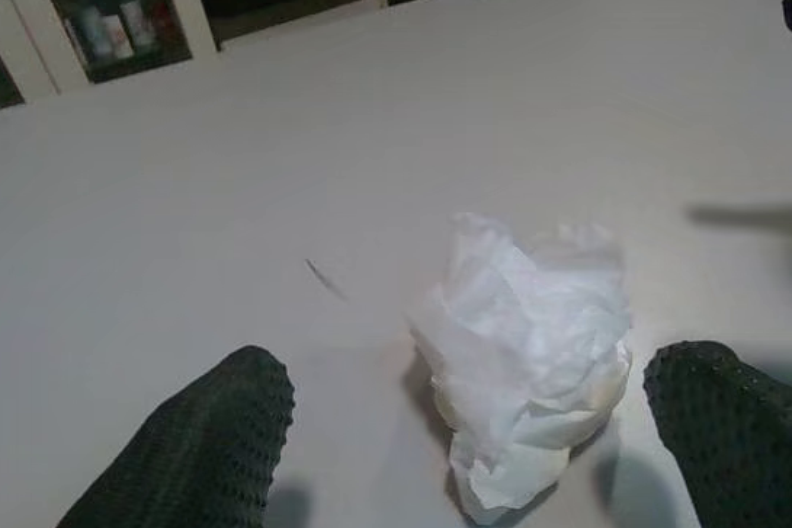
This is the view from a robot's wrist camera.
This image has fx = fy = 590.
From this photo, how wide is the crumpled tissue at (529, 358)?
0.043 meters
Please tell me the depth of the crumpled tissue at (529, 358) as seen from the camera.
0.116 meters
